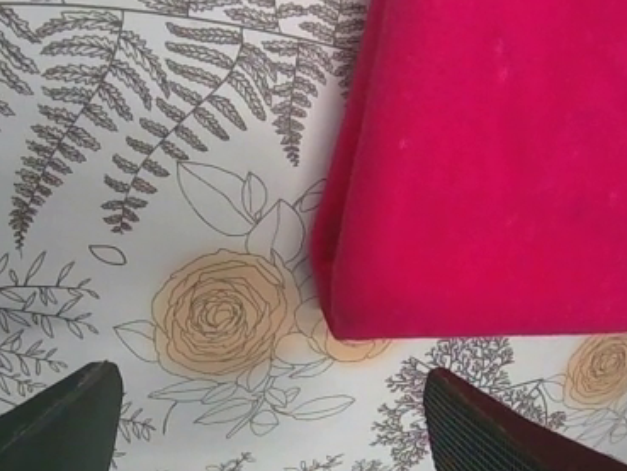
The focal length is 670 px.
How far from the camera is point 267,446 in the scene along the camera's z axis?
7.95 inches

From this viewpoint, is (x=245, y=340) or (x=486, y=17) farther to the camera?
(x=245, y=340)

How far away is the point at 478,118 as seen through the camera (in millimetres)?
163

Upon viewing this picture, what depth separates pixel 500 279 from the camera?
0.189 m

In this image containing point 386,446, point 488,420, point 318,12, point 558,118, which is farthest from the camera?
point 386,446

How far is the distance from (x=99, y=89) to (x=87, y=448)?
0.074m

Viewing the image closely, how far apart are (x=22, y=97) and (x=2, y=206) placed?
2.5cm

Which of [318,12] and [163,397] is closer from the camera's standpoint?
[318,12]

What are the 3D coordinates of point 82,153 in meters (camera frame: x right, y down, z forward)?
(-0.051, -0.018, 0.145)

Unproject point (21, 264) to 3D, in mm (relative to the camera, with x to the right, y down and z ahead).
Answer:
(-68, 7, 151)

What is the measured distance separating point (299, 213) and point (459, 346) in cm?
7.5

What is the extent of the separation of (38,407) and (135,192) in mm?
59

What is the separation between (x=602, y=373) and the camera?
0.242m

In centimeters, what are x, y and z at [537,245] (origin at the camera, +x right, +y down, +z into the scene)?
(6.2, 0.3, 18.8)

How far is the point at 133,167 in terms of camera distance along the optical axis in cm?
15.1

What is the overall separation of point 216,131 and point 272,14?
1.10 inches

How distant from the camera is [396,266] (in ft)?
0.571

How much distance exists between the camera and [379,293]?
17.6 centimetres

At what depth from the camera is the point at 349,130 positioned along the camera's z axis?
6.37 inches

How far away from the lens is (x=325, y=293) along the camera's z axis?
180mm

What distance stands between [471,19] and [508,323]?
9.2 centimetres

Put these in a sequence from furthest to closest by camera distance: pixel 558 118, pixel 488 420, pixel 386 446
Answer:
pixel 386 446, pixel 558 118, pixel 488 420

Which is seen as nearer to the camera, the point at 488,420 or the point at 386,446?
the point at 488,420
